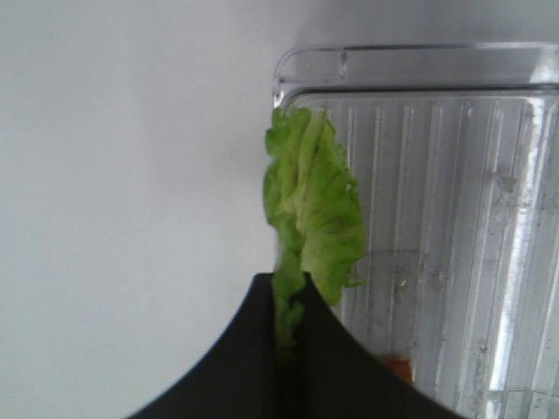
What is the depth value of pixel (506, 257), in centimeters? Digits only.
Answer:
18.9
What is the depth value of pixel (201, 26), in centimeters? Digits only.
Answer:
17.0
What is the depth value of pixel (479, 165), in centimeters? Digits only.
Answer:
17.9
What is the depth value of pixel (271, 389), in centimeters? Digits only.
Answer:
6.7
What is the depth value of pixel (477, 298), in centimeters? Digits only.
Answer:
19.5
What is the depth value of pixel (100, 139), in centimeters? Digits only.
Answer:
18.5
